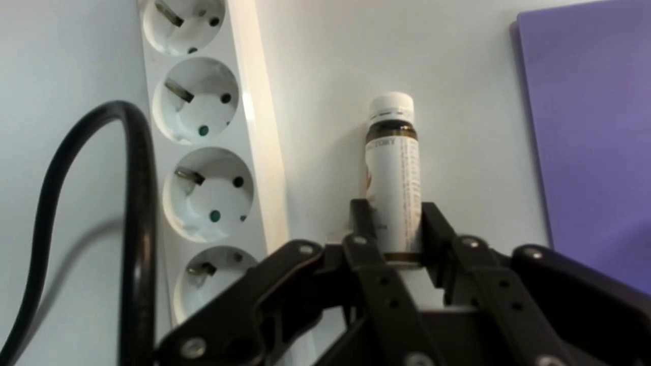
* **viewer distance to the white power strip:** 0.16 metres
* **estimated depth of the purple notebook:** 0.17 metres
